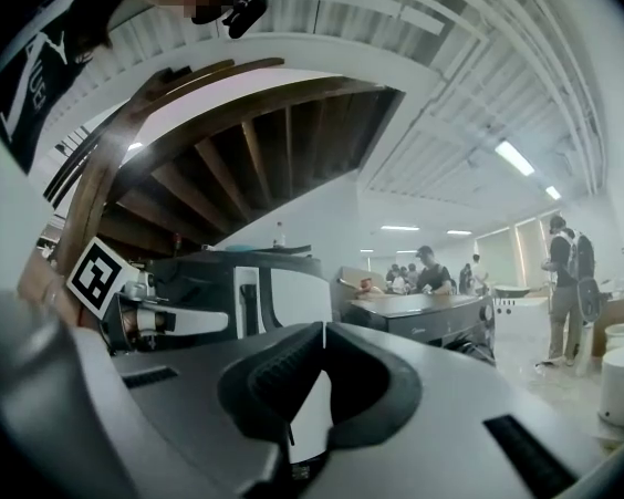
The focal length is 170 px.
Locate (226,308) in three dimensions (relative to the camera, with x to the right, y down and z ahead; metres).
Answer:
(-0.262, 0.179, 0.473)

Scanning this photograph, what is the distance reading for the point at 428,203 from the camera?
3.047 metres

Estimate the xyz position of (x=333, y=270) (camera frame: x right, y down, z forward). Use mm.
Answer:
(253, 252, 1955)

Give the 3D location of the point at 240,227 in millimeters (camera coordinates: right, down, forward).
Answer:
(-809, -243, 1816)

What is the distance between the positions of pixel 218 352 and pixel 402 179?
10.206 ft

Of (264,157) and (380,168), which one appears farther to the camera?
(380,168)

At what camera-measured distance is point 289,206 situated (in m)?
1.956

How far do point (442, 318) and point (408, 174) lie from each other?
102.69 inches

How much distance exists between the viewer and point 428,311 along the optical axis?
45.8 cm

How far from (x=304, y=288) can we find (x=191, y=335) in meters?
0.441

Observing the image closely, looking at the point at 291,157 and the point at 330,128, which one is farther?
the point at 291,157

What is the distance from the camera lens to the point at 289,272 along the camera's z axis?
0.567m

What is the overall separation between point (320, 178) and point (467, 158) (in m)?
1.996

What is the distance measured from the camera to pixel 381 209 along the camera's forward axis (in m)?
3.493

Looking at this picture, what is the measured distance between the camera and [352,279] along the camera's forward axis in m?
1.854

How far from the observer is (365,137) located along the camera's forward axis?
162.0 cm

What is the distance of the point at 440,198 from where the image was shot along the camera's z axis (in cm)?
290.8

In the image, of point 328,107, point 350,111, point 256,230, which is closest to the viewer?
point 328,107

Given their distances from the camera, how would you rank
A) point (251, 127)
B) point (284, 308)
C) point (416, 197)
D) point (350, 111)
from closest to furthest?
1. point (284, 308)
2. point (251, 127)
3. point (350, 111)
4. point (416, 197)

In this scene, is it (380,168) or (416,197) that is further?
(416,197)

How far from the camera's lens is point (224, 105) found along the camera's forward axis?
0.702m

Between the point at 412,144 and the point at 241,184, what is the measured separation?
6.781 feet

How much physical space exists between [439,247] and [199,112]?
18.628 ft
